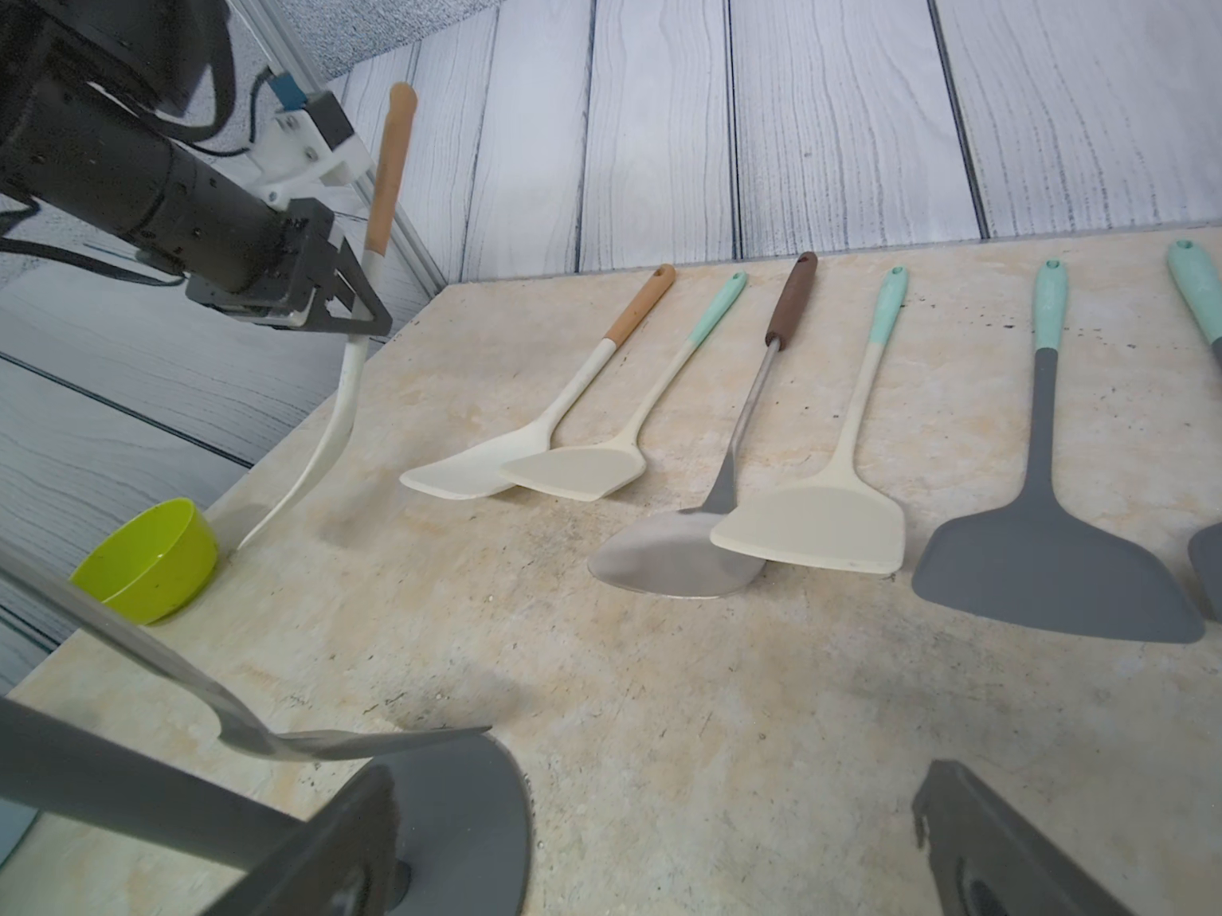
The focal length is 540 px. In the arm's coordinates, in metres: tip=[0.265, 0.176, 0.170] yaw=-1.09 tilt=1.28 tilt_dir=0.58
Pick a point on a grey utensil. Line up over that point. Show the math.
Grey utensil: at (1023, 565)
Where the gripper would land: below the image
Offset right in the image ≈ 0.122 m
Offset up in the image ≈ 0.110 m
Image right, in the arm's axes = (cos(yaw), sin(yaw)) = (cos(-1.09), sin(-1.09)) = (0.462, -0.887)
Image up, in the arm's axes = (-sin(yaw), cos(yaw)) = (0.887, 0.462)
Move = offset right × image right + offset up × image up = 0.122 × (0.462, -0.887) + 0.110 × (0.887, 0.462) = (0.154, -0.057) m
Goal = tip + move = (0.265, 0.176) + (0.154, -0.057) = (0.419, 0.119) m
Distance to move = √(0.154² + (-0.057)²) = 0.164 m
Lined up already (within 0.02 m)? 0.164 ≥ 0.02, so no
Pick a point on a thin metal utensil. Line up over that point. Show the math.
Thin metal utensil: at (662, 555)
Where the gripper would land: below the image
Offset right in the image ≈ -0.047 m
Offset up in the image ≈ 0.153 m
Image right, in the arm's axes = (cos(yaw), sin(yaw)) = (cos(-1.09), sin(-1.09)) = (0.462, -0.887)
Image up, in the arm's axes = (-sin(yaw), cos(yaw)) = (0.887, 0.462)
Move = offset right × image right + offset up × image up = -0.047 × (0.462, -0.887) + 0.153 × (0.887, 0.462) = (0.114, 0.112) m
Goal = tip + move = (0.265, 0.176) + (0.114, 0.112) = (0.379, 0.288) m
Distance to move = √(0.114² + 0.112²) = 0.160 m
Lined up already (within 0.02 m)? 0.160 ≥ 0.02, so no
